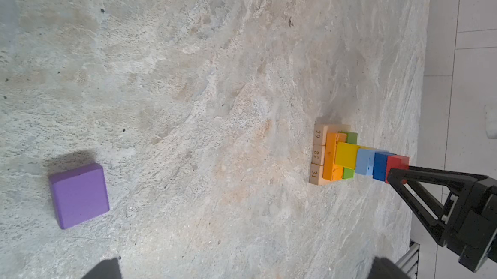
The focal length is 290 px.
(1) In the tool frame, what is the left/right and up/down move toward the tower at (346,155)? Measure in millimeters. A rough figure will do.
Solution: 132 mm to the right; 124 mm down
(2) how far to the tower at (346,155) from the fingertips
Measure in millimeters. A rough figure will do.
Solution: ~298 mm
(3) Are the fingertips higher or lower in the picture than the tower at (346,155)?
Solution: lower
